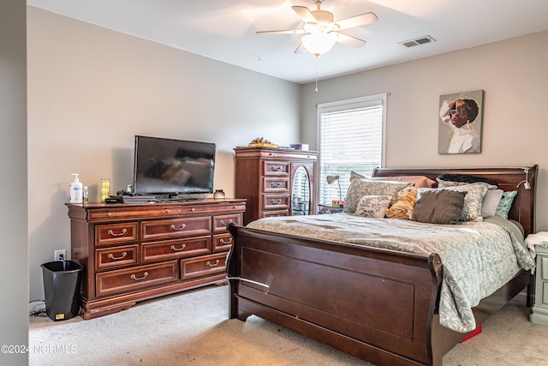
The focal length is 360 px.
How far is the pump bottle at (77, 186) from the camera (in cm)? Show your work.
Edge pixels: (76, 173), (76, 203)
True size ≈ 27.2 cm
Size in pixels = 203 - 173 = 30 px
Distance from the camera = focal length × true size / size in pixels = 360 × 27.2 / 30 = 326.4 cm
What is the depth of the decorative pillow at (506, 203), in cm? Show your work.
Edge pixels: (514, 190), (503, 217)
True size ≈ 28.5 cm
Size in pixels = √((514 - 503)² + (217 - 190)²) = 29 px
Distance from the camera = focal length × true size / size in pixels = 360 × 28.5 / 29 = 353.8 cm
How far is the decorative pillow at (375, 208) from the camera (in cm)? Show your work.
Edge pixels: (356, 206), (389, 206)
True size ≈ 32.9 cm
Size in pixels = 389 - 356 = 33 px
Distance from the camera = focal length × true size / size in pixels = 360 × 32.9 / 33 = 358.9 cm
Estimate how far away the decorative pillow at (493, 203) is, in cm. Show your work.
Edge pixels: (496, 188), (484, 218)
True size ≈ 30.2 cm
Size in pixels = √((496 - 484)² + (218 - 188)²) = 32 px
Distance from the camera = focal length × true size / size in pixels = 360 × 30.2 / 32 = 339.8 cm
